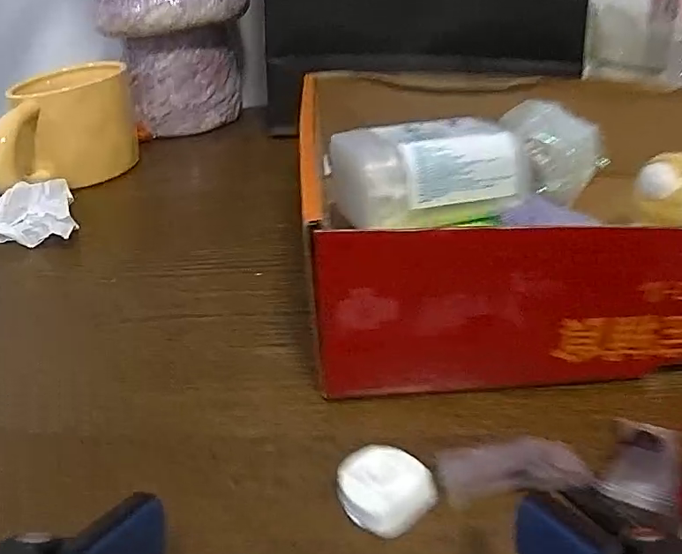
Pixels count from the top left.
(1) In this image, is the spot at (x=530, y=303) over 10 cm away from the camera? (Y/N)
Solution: Y
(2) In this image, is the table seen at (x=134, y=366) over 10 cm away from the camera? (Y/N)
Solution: Y
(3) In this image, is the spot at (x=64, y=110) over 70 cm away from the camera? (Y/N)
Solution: N
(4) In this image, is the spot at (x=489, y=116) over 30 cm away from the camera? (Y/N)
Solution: Y
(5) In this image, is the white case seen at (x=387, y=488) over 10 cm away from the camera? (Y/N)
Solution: Y
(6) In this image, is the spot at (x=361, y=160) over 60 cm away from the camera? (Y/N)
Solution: N
